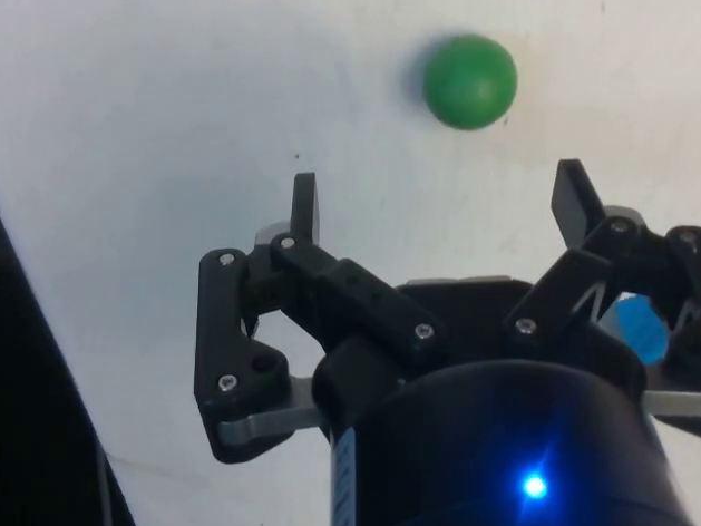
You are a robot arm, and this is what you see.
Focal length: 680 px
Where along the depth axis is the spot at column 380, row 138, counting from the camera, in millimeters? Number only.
369
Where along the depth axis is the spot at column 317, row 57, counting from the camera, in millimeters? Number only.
340
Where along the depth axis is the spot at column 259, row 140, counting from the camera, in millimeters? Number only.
371
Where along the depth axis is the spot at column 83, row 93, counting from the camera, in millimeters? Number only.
355
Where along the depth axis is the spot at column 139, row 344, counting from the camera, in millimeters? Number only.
481
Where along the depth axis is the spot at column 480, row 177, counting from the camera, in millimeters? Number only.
384
